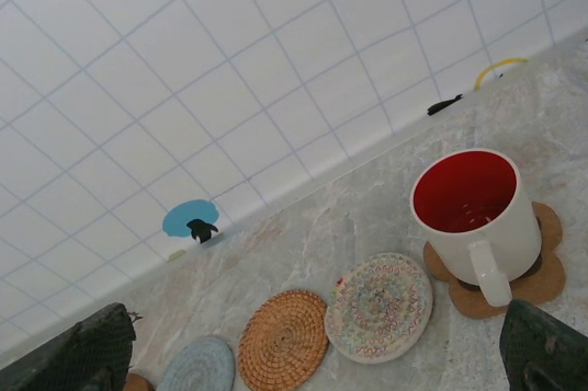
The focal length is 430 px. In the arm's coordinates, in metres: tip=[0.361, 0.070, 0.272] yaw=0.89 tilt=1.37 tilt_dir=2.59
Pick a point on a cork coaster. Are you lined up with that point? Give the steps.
Cork coaster: pixel (545, 278)
Spot straight below the gripper: below the image
Offset right in the image ≈ 0.055 m
Offset up in the image ≈ 0.150 m
Image right, in the arm's axes = (cos(yaw), sin(yaw)) = (cos(0.89), sin(0.89)) = (0.629, 0.777)
Image up, in the arm's axes = (-sin(yaw), cos(yaw)) = (-0.777, 0.629)
Move = offset right × image right + offset up × image up = 0.055 × (0.629, 0.777) + 0.150 × (-0.777, 0.629) = (-0.082, 0.137) m
New position = tip + move = (0.361, 0.070) + (-0.082, 0.137) = (0.279, 0.207) m
Distance to move = √((-0.082)² + 0.137²) = 0.160 m
Lined up (within 0.02 m)? 0.160 ≥ 0.02, so no
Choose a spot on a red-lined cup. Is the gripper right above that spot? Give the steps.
Red-lined cup: pixel (477, 213)
Spot straight below the gripper: below the image
Offset right in the image ≈ 0.027 m
Offset up in the image ≈ 0.224 m
Image right, in the arm's axes = (cos(yaw), sin(yaw)) = (cos(0.89), sin(0.89)) = (0.629, 0.777)
Image up, in the arm's axes = (-sin(yaw), cos(yaw)) = (-0.777, 0.629)
Move = offset right × image right + offset up × image up = 0.027 × (0.629, 0.777) + 0.224 × (-0.777, 0.629) = (-0.157, 0.162) m
New position = tip + move = (0.361, 0.070) + (-0.157, 0.162) = (0.204, 0.232) m
Distance to move = √((-0.157)² + 0.162²) = 0.226 m
Lined up (within 0.02 m)? 0.226 ≥ 0.02, so no
